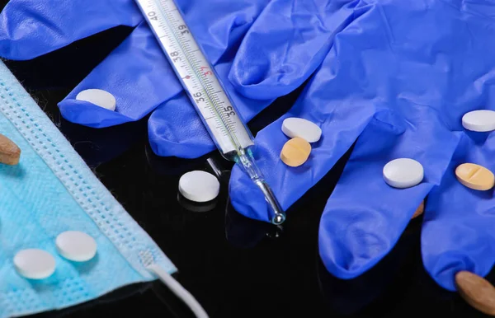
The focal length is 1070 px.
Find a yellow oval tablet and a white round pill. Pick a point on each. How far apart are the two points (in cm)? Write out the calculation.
Yellow oval tablet: pixel (475, 176), depth ≈ 31.9 cm
White round pill: pixel (301, 129), depth ≈ 33.3 cm
Offset across the image ≈ 5.4 cm
Depth offset = 33.3 − 31.9 = 1.4 cm
Straight-line distance = √(offset across the image² + depth offset²) = √(5.4² + 1.4²) = 5.6 cm
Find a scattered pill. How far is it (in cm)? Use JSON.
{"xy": [35, 264], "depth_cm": 28.9}
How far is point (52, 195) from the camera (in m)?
0.315
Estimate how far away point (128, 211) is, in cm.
31.6
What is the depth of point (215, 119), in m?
0.343
